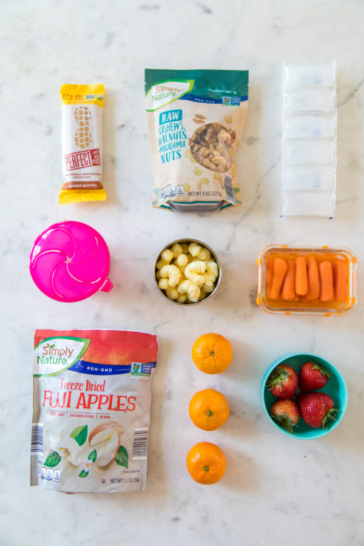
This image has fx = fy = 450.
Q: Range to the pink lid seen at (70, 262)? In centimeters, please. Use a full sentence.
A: The estimated depth of the pink lid seen at (70, 262) from the camera is 55.7 cm.
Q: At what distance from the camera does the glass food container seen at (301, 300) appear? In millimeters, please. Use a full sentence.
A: From the viewpoint of this photo, the glass food container seen at (301, 300) is 598 mm away.
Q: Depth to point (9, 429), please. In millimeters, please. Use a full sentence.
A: Looking through the camera, point (9, 429) is about 619 mm away.
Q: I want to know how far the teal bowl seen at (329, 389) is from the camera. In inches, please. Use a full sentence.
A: In camera coordinates, the teal bowl seen at (329, 389) has a depth of 23.4 in.
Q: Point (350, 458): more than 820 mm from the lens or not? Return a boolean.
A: False
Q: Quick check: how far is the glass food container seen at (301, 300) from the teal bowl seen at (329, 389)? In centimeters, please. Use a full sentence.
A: The distance from the glass food container seen at (301, 300) to the teal bowl seen at (329, 389) is 12.2 cm.
